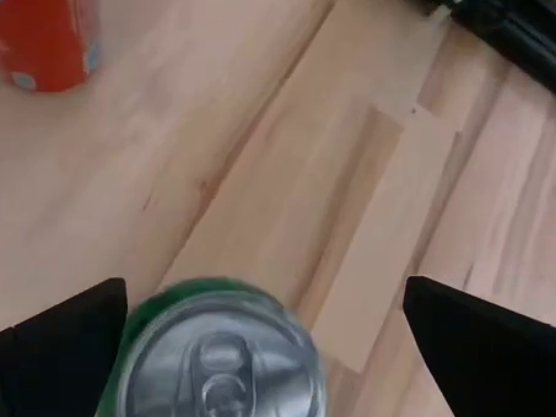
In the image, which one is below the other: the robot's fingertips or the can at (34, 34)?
The robot's fingertips

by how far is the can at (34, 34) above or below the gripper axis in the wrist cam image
2.9 inches up

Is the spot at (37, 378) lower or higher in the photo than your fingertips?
Lower

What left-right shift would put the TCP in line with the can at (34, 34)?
4.0 inches to the left

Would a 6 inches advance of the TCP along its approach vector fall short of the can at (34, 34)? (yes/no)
No

